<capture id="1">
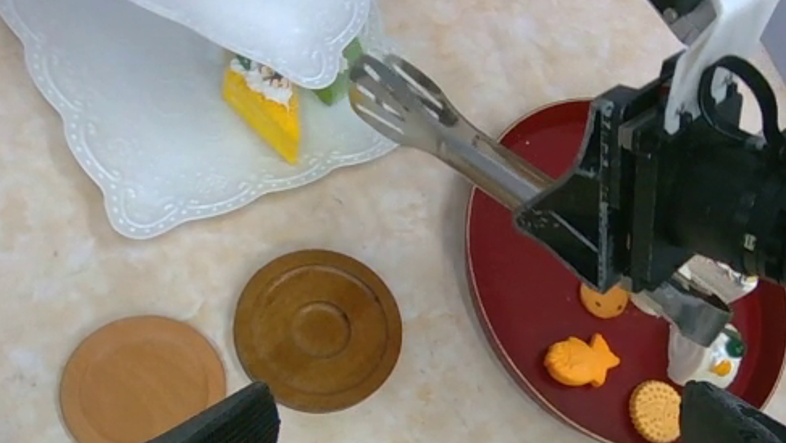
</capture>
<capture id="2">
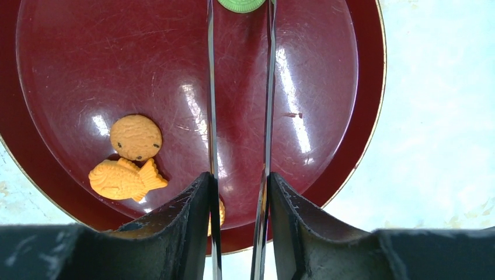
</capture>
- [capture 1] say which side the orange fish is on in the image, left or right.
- right
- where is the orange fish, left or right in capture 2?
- left
